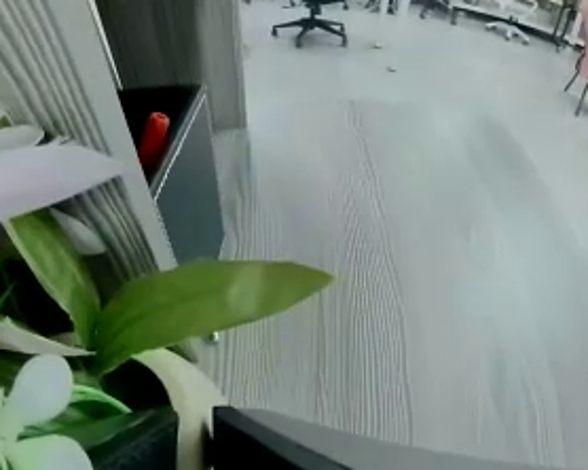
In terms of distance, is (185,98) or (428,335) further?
(428,335)

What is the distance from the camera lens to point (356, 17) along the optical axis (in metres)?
3.067

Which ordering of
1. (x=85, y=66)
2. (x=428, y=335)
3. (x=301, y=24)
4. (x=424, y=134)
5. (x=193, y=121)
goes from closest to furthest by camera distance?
(x=85, y=66) → (x=193, y=121) → (x=428, y=335) → (x=424, y=134) → (x=301, y=24)

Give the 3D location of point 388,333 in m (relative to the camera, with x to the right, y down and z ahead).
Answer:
(0.062, 0.062, 0.208)

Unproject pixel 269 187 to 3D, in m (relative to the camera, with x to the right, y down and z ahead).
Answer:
(-0.021, -0.042, 0.286)

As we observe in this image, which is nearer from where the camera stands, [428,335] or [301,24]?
[428,335]

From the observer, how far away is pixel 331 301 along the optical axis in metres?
0.218

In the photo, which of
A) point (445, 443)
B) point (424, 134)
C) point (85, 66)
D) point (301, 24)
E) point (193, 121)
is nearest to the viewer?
point (85, 66)

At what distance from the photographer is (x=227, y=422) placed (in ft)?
0.295

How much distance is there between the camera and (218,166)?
299mm

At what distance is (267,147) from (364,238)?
0.139m

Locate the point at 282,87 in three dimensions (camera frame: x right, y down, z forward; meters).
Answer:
(-0.041, -0.947, 2.008)

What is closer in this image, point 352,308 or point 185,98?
point 185,98

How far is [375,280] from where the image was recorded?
0.765 ft

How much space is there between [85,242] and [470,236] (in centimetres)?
28.4

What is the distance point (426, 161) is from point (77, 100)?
1.094 feet

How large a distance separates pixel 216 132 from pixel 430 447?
332 mm

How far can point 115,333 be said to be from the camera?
89 mm

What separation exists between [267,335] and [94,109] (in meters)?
0.170

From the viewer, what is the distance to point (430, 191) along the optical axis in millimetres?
301

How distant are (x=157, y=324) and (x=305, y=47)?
9.328 ft

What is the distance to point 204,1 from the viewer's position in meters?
0.239

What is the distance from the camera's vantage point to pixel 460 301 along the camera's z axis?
22.9cm
